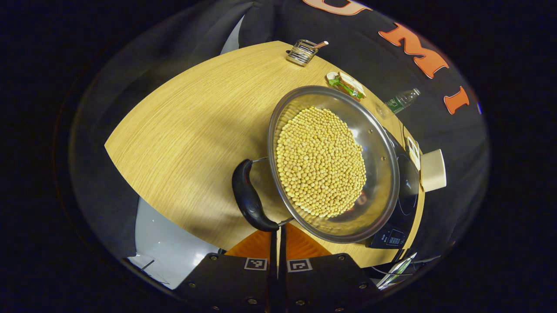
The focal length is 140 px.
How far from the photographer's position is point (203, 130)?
169mm

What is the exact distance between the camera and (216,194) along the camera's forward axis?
0.488ft

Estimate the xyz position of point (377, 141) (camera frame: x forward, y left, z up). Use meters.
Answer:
(0.224, -0.200, 0.039)

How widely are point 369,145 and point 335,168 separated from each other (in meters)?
0.110

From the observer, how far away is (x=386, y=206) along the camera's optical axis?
16.6 cm

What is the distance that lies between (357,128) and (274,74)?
0.228 meters

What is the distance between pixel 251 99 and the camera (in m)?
0.218

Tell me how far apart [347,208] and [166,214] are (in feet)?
0.837

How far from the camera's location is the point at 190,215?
12.7 cm

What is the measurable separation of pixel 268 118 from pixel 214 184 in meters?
0.140

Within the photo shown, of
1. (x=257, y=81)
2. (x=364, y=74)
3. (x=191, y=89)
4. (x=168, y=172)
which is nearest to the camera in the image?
(x=168, y=172)

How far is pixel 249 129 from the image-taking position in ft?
0.644

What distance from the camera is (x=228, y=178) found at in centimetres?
16.2

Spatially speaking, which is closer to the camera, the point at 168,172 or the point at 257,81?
the point at 168,172

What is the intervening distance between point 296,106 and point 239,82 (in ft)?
0.432

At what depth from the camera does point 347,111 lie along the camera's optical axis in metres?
0.230

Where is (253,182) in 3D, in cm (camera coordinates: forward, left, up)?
(17.2, 3.1, -3.4)

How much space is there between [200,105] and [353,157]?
0.283 m

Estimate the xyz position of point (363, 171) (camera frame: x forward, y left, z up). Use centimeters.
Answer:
(22.7, -16.2, -2.7)

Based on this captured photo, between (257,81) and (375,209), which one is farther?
(257,81)

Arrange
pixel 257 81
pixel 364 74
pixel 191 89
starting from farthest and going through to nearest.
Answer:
pixel 364 74 > pixel 257 81 > pixel 191 89

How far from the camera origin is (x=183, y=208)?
5.00 inches

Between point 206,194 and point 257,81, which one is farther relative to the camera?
point 257,81
